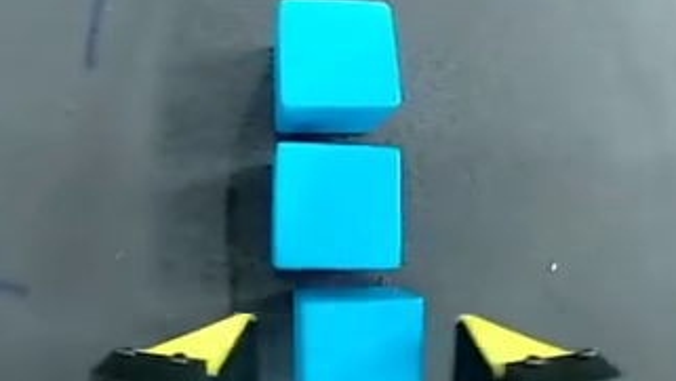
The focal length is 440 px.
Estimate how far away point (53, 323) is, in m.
0.11
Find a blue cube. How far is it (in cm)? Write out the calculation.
Location: (338, 70)
Edges: (276, 66), (396, 66)
Size in pixels = 396 - 276 = 120 px
True size ≈ 3.0 cm
Distance from the camera = focal length · true size / size in pixels = 440 · 3.0 / 120 = 11.0 cm
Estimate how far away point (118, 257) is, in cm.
11.6
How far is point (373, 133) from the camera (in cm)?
13.9
